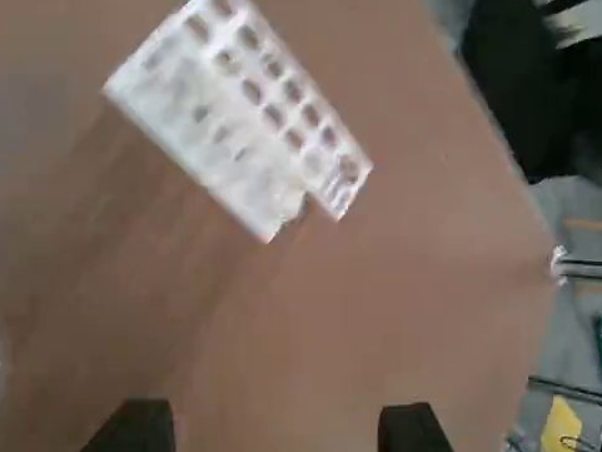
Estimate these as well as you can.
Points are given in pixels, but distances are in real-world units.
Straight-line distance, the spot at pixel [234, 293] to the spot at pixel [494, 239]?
About 0.51 m.

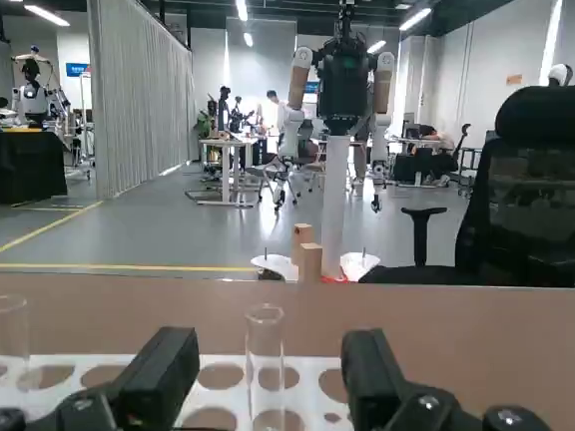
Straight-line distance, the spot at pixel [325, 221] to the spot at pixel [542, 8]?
About 5.67 m.

